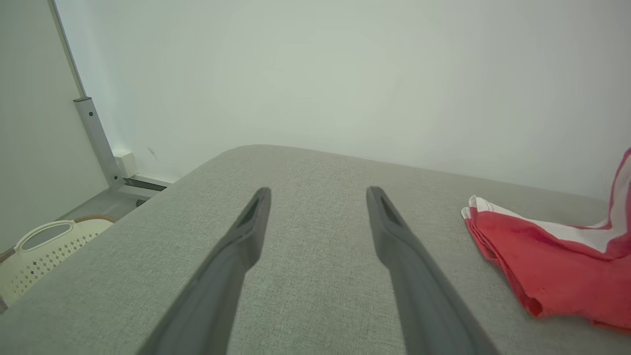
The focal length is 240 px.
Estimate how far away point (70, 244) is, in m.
0.564
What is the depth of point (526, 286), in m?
0.208
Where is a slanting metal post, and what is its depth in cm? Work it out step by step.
Position in the image: (84, 102)
Opposite edges: (81, 97), (118, 188)
Span in the image = √((118 - 81)² + (188 - 97)²) = 98 px
Real span ≈ 30.5 cm
Distance from the camera = focal length × real span / span in the image = 240 × 30.5 / 98 = 74.7 cm
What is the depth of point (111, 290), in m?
0.217
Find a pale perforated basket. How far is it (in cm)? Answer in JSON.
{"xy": [49, 253], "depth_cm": 53.1}
